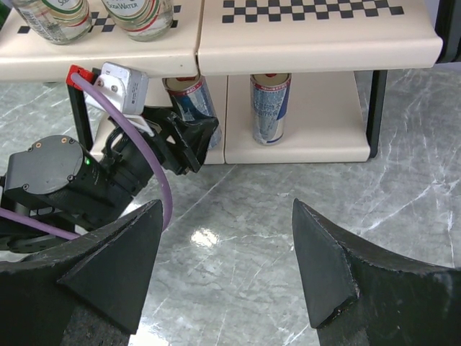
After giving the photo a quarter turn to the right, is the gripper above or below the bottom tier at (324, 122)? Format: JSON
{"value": "above"}
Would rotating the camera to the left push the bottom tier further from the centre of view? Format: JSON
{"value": "yes"}
